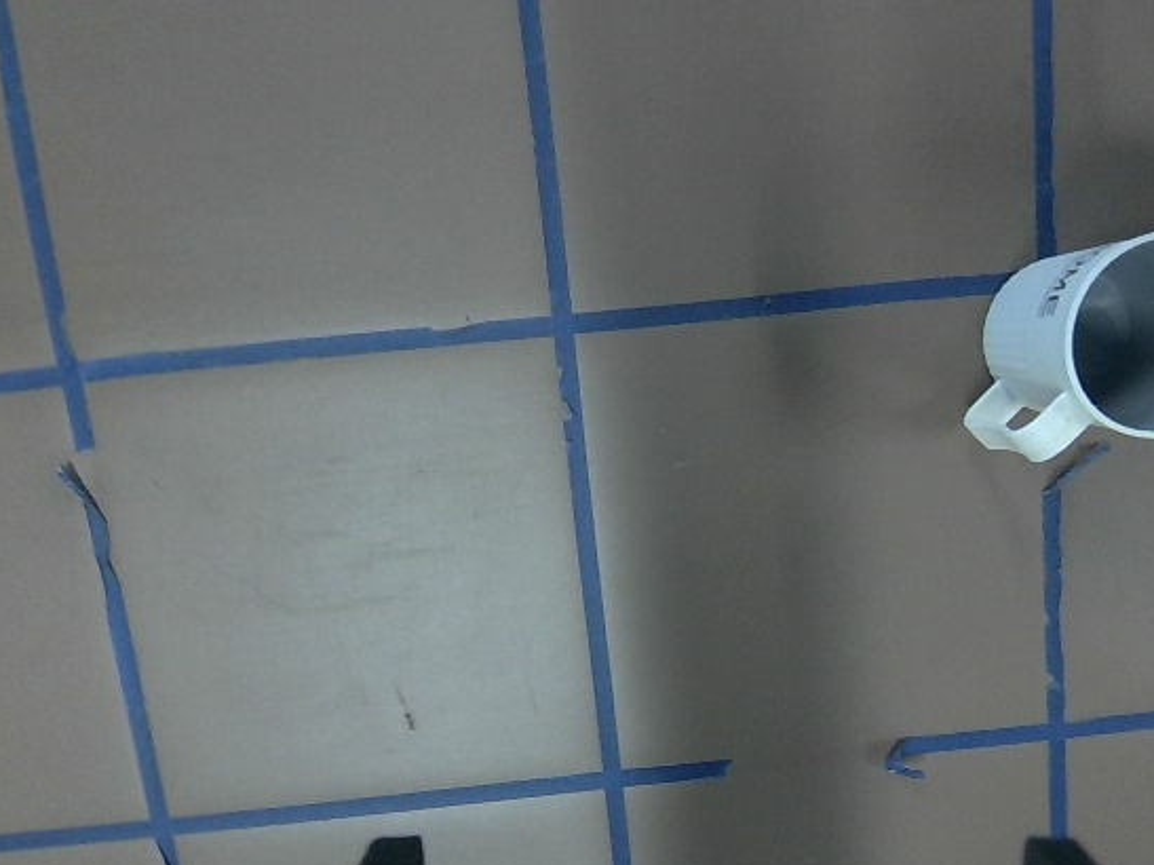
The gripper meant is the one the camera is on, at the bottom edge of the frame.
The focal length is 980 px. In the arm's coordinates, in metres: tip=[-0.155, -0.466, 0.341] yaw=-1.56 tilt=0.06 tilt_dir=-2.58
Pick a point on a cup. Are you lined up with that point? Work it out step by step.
Cup: pixel (1133, 338)
Spot straight below the gripper: (643, 515)
Offset right in the image ≈ 0.243 m
Offset up in the image ≈ 0.087 m
Image right, in the arm's axes = (cos(yaw), sin(yaw)) = (cos(-1.56), sin(-1.56)) = (0.011, -1.000)
Image up, in the arm's axes = (-sin(yaw), cos(yaw)) = (1.000, 0.011)
Move = offset right × image right + offset up × image up = 0.243 × (0.011, -1.000) + 0.087 × (1.000, 0.011) = (0.090, -0.242) m
Target = tip + move = (-0.155, -0.466) + (0.090, -0.242) = (-0.065, -0.708) m
Length of the move = √(0.090² + (-0.242)²) = 0.258 m
Lined up (within 0.02 m)? 0.258 ≥ 0.02, so no
